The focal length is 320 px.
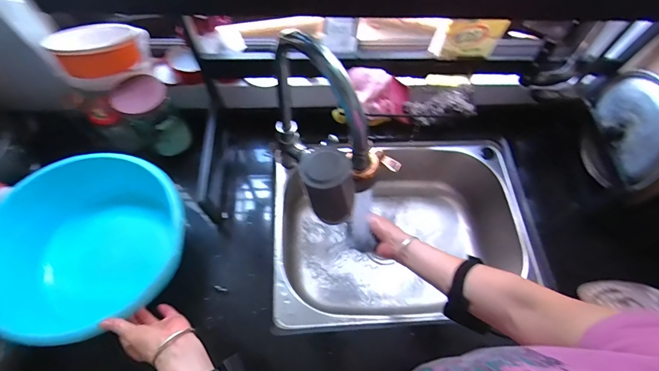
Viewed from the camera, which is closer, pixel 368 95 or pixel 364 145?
pixel 364 145

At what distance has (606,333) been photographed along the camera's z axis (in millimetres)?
278

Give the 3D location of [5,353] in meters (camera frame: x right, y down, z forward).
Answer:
(-0.523, 0.271, 0.523)

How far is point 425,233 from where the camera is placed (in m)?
0.900

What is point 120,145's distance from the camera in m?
0.697

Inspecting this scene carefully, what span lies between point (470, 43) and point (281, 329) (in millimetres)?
640

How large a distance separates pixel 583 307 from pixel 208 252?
608 mm

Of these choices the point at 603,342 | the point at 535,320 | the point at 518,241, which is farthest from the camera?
the point at 518,241

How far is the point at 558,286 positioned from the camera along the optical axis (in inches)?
25.56

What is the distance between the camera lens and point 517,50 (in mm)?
697

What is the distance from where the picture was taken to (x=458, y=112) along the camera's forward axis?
0.571 meters

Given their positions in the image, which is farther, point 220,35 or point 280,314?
point 220,35

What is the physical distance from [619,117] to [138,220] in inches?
38.53

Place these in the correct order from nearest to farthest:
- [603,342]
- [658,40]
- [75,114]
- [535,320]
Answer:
[603,342] < [535,320] < [658,40] < [75,114]

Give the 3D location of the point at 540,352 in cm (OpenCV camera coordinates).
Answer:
(20.5, 16.2, 31.4)

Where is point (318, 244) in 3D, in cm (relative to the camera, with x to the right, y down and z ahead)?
(-3.0, 15.8, 86.6)

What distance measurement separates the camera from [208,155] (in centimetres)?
60.8

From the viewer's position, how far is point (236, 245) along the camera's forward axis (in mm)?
662

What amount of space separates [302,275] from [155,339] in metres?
0.411

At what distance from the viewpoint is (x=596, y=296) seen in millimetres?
634

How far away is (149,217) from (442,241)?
0.722 meters

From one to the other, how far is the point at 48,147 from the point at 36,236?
0.206m

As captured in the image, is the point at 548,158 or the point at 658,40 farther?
the point at 548,158
